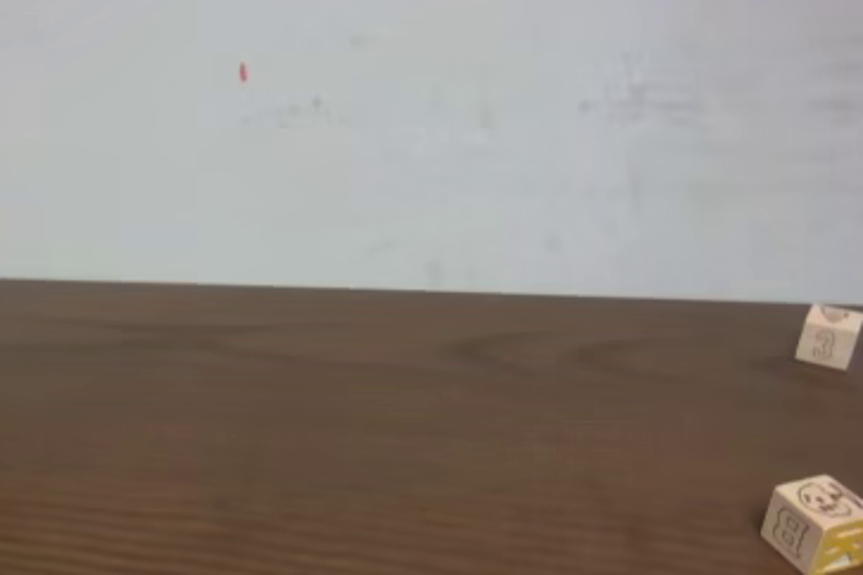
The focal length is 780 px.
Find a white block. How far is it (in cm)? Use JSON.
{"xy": [833, 324], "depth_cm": 46.9}
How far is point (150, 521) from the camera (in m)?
0.382
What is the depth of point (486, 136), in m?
0.544
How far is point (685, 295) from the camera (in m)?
0.577
